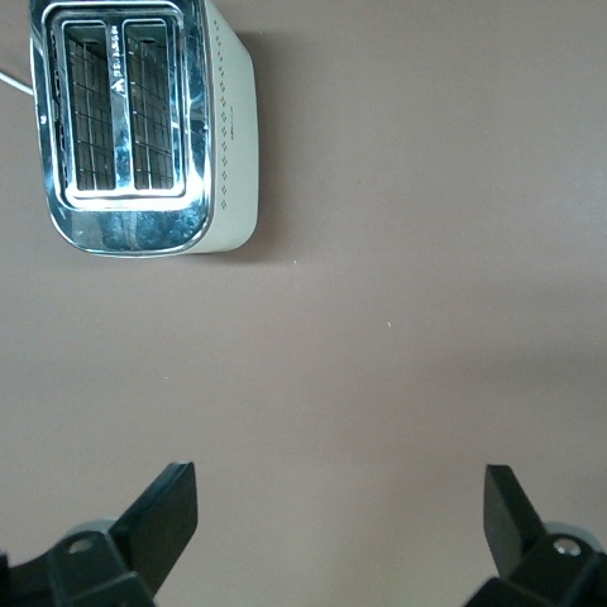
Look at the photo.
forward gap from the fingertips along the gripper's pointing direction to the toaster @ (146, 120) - 30.2 centimetres
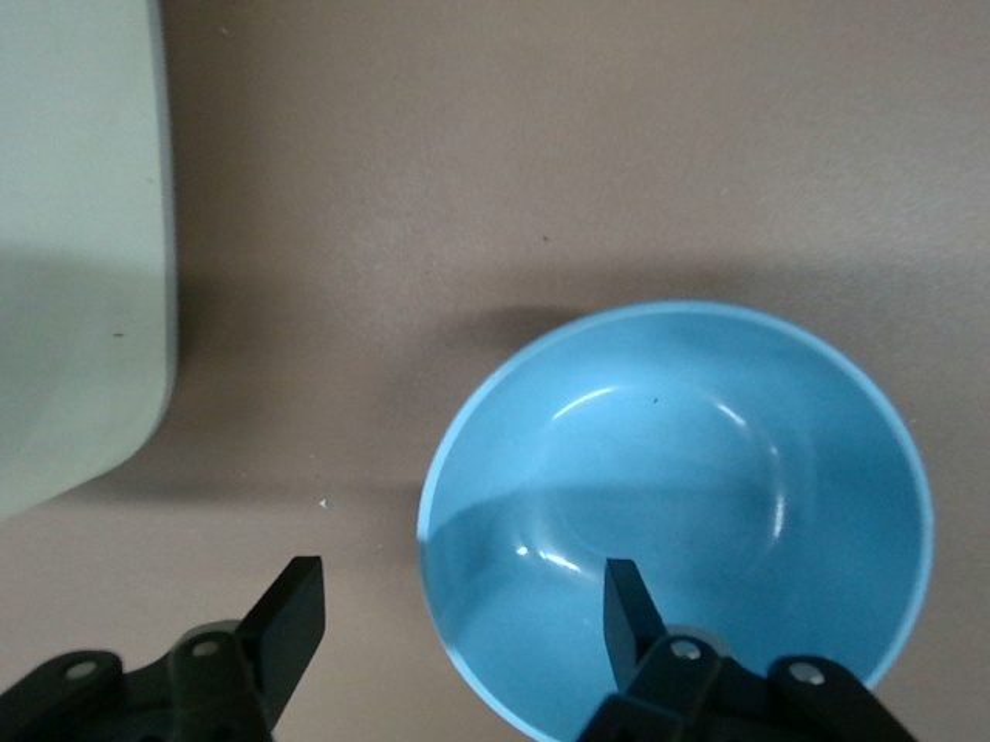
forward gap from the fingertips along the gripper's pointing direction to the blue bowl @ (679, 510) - 4.3 centimetres
